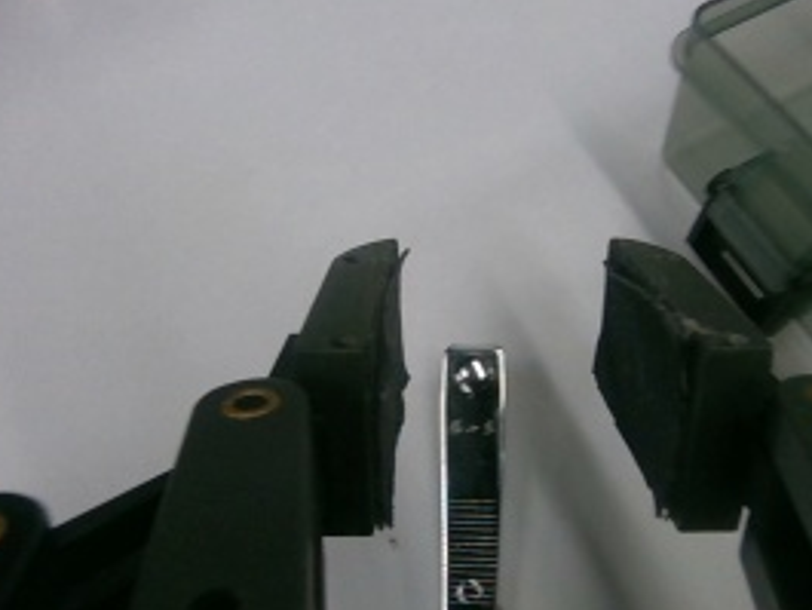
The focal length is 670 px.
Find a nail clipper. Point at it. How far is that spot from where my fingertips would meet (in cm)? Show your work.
Where the fingertips would meet: at (507, 360), depth ≈ 11.2 cm
Nail clipper: at (470, 501), depth ≈ 12.2 cm
Ahead = object depth - fingertip depth = 12.2 - 11.2 = 1.0 cm
Right of the fingertips ≈ -0.6 cm
Down from the fingertips ≈ 2.7 cm
Total distance = √(ahead² + right² + down²) = √(1.0² + (-0.6)² + 2.7²) = 2.9 cm
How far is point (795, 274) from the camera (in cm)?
11.6
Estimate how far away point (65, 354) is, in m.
0.15
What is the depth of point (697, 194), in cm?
14.8
